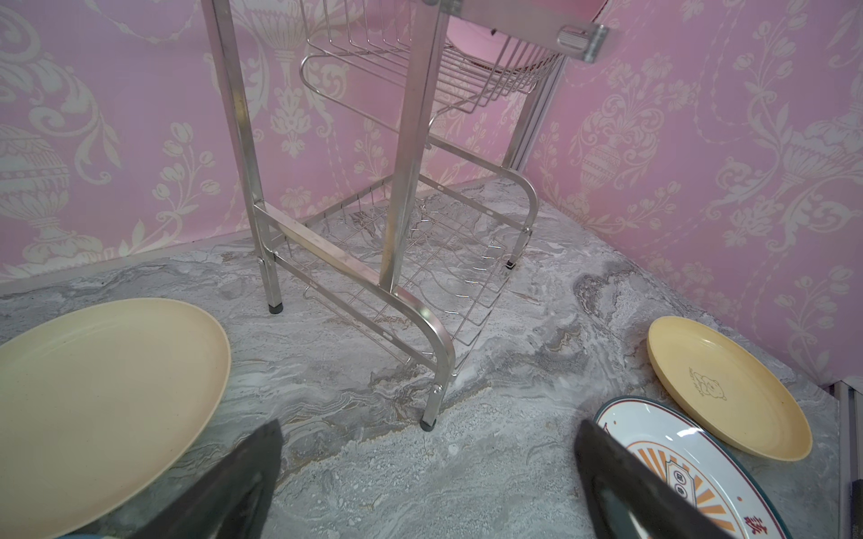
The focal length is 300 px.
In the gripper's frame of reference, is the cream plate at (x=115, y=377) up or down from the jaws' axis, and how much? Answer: Down 13.3 cm.
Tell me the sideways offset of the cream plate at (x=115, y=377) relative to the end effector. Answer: Left 29.8 cm.
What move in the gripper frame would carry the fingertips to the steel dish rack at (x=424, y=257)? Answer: Left 0.2 cm, then down 13.5 cm, then forward 40.7 cm.
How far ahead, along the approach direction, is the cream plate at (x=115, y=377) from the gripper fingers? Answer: Around 15.6 cm.
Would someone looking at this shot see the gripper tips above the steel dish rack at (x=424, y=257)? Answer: No.
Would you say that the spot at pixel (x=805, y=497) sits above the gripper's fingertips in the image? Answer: No.
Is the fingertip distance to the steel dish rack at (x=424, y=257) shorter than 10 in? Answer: No.
